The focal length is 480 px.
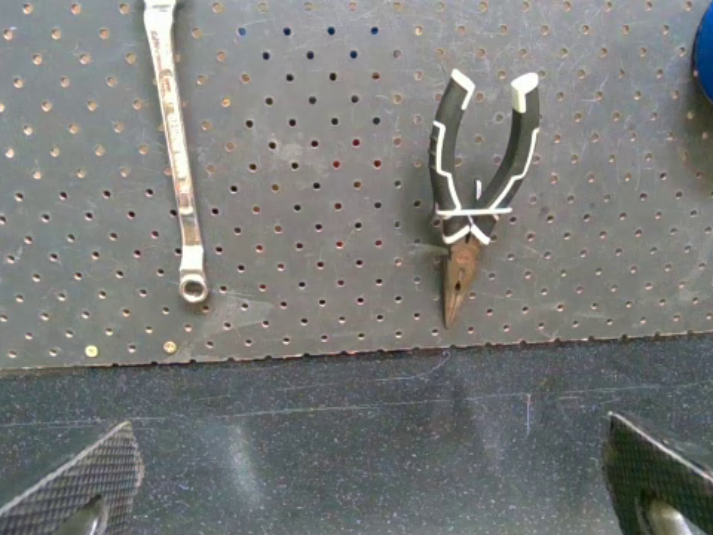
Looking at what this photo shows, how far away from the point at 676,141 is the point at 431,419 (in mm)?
241

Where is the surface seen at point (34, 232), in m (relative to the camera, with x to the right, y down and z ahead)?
(-0.201, -0.022, 0.300)

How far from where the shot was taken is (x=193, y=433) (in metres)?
0.280

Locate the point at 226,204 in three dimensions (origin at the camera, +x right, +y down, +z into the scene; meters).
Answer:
(-0.082, -0.040, 0.304)

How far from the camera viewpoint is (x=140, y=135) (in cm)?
28.9

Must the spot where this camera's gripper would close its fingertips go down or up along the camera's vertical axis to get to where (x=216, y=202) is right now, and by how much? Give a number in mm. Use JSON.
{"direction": "up", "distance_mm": 77}

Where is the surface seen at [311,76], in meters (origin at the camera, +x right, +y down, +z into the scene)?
(-0.027, -0.114, 0.288)

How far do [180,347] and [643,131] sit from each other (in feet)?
1.109

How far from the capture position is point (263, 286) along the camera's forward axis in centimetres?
32.1

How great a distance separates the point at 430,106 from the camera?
297 millimetres

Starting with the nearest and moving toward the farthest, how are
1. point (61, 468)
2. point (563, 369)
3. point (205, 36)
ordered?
1. point (61, 468)
2. point (205, 36)
3. point (563, 369)

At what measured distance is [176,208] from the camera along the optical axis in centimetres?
30.2

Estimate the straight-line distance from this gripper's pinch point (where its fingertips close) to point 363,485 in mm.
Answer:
174

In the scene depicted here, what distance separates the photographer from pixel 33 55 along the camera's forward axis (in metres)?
0.273

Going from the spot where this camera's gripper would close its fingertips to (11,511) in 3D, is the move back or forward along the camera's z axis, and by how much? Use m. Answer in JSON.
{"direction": "back", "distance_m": 0.028}

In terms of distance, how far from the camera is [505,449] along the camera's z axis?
0.271m

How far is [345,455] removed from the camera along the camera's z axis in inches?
10.51

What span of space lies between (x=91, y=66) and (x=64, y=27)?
0.077ft

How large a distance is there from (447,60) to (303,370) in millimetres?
218

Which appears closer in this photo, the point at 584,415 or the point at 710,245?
the point at 584,415

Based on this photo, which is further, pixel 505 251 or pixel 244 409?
pixel 505 251

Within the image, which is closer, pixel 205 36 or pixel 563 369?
pixel 205 36

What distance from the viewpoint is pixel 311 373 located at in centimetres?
32.2

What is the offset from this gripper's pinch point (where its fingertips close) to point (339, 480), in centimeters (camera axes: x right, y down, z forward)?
(-1.0, 7.7, 15.8)

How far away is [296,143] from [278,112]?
0.021m

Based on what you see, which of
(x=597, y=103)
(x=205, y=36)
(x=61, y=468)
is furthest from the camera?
(x=597, y=103)

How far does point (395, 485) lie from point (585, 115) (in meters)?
0.251
